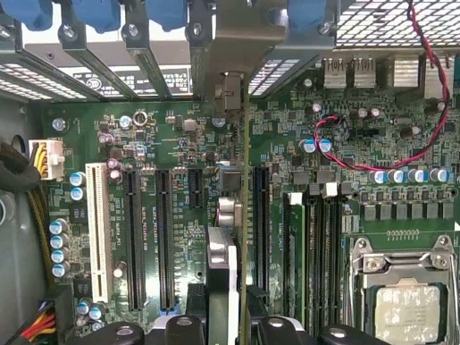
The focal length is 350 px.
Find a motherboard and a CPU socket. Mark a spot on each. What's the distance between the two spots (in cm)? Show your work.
Motherboard: at (362, 249), depth ≈ 23.0 cm
CPU socket: at (403, 292), depth ≈ 22.9 cm
Offset across the image ≈ 3.9 cm
Depth offset = 23.0 − 22.9 = 0.1 cm
Total distance = √(offset across the image² + depth offset²) = √(3.9² + 0.1²) = 3.9 cm
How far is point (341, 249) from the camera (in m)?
0.230
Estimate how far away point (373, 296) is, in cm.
23.0
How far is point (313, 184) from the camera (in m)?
0.212
